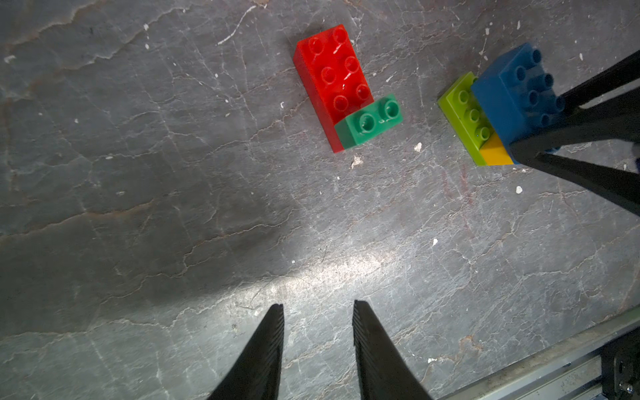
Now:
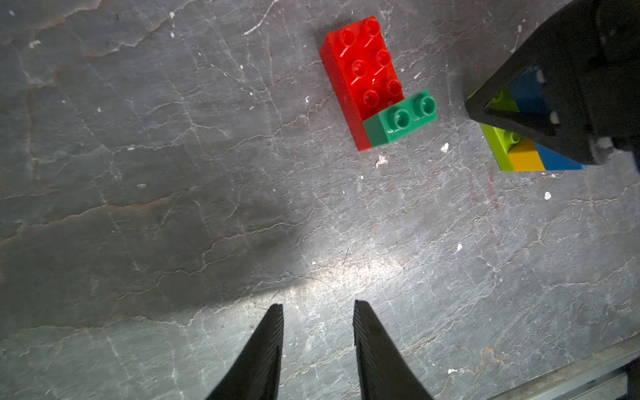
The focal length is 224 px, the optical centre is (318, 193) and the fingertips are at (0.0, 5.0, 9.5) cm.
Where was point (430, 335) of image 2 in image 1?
[409, 327]
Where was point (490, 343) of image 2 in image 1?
[467, 332]
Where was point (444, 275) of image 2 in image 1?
[421, 269]
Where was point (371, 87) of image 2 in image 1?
[341, 92]
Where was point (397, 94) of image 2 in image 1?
[366, 98]
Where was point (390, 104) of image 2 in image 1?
[359, 107]
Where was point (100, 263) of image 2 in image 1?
[81, 270]
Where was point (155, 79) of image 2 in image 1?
[131, 90]
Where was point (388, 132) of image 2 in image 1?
[355, 135]
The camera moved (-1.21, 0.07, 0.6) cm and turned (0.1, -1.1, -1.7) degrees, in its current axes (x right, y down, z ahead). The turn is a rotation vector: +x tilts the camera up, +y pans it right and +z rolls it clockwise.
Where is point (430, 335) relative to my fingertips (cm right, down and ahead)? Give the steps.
Same point in image 1: (409, 327)
Lens distortion: small
With the camera's turn undone = (409, 327) rotated by (-0.1, 1.1, 1.7) degrees = (410, 331)
Shift in x = 410 - 430 = -20 px
Pixels from centre = 410 - 318 = 92 px
Depth = (focal length * move right - pixels from centre * move ahead) / shift = (224 * (-1.21) - 92 * 0.6) / (-20) = (-271.04 - 55.2) / (-20) = -326.24 / (-20) = 16.3 cm
Right of the camera ~ 8.2 cm
Down from the camera ~ 9.8 cm
Offset = (right, down, depth) - fingertips = (8.2, 9.8, 16.3) - (0.0, 5.0, 9.5) = (8.2, 4.8, 6.8) cm
Between the fingers? no
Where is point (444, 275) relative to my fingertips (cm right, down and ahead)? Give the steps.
Same point in image 1: (421, 269)
Lens distortion: small
With the camera's turn undone = (421, 269) rotated by (-0.1, 1.1, 1.7) degrees = (424, 273)
Shift in x = 424 - 444 = -20 px
Pixels from centre = 424 - 318 = 106 px
Depth = (focal length * move right - pixels from centre * move ahead) / shift = (224 * (-1.21) - 106 * 0.6) / (-20) = (-271.04 - 63.6) / (-20) = -334.64 / (-20) = 16.7 cm
Right of the camera ~ 9.3 cm
Down from the camera ~ 5.8 cm
Offset = (right, down, depth) - fingertips = (9.3, 5.8, 16.7) - (0.0, 5.0, 9.5) = (9.3, 0.8, 7.2) cm
Between the fingers? no
